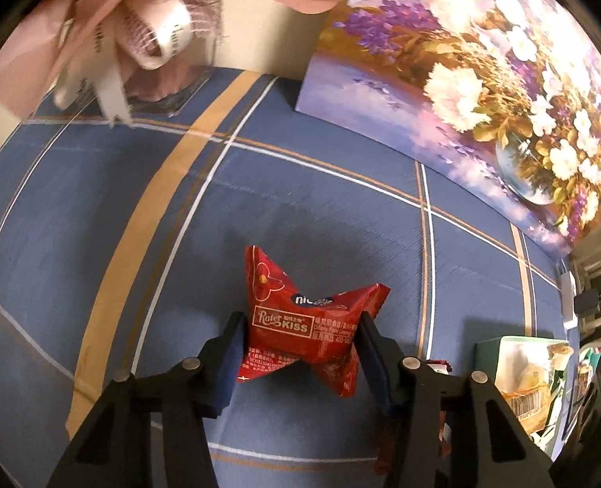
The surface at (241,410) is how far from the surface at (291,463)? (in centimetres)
About 5.0 centimetres apart.
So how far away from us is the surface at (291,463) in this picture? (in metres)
0.105 metres or so.
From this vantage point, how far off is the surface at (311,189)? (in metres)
I'd say 0.193 metres.
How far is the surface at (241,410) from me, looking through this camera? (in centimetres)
Maybe 11.6 centimetres.
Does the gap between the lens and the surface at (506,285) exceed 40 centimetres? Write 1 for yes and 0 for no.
0
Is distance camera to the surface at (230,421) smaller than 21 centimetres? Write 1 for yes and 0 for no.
1
